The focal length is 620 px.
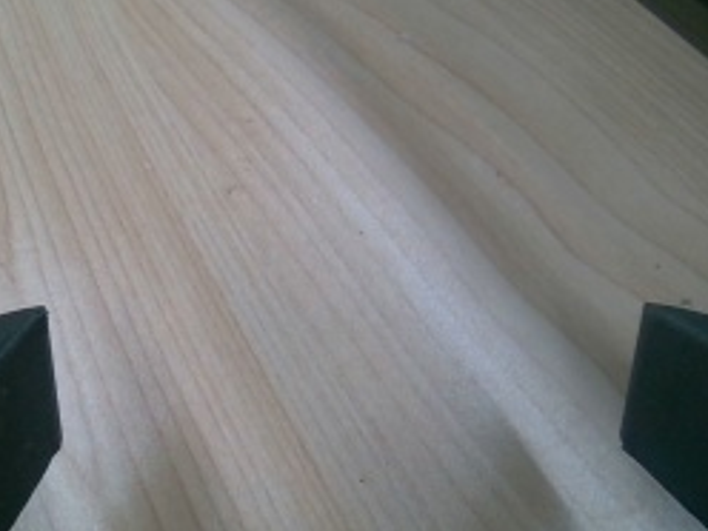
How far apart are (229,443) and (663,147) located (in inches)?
5.24

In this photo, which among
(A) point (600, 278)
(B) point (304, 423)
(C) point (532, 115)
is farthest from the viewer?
(C) point (532, 115)

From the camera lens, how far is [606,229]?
0.159m

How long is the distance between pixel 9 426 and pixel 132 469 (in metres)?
0.058

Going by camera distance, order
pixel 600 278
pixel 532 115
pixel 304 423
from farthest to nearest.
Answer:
pixel 532 115
pixel 600 278
pixel 304 423

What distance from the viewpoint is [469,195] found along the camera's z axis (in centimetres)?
16.2

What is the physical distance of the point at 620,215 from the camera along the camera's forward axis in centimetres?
16.1

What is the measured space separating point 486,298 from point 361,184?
0.043 metres

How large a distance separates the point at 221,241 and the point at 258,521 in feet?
0.216

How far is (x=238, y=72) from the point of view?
17.8cm

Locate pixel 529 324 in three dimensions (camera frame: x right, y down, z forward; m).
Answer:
(0.039, 0.013, 0.146)

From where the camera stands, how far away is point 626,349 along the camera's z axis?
0.144 meters

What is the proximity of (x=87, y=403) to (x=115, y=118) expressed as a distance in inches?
3.19

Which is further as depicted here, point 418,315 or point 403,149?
point 403,149

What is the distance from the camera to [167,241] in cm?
15.0

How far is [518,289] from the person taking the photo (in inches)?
5.89

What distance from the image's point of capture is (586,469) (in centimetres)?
13.1

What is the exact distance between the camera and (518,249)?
0.508 ft

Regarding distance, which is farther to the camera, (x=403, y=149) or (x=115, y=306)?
(x=403, y=149)

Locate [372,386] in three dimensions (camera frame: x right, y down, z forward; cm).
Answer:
(0.4, 2.7, 13.7)

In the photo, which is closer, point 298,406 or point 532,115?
point 298,406

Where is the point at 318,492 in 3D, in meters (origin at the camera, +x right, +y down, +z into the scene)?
(-0.007, 0.046, 0.125)

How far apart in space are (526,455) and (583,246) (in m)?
0.053
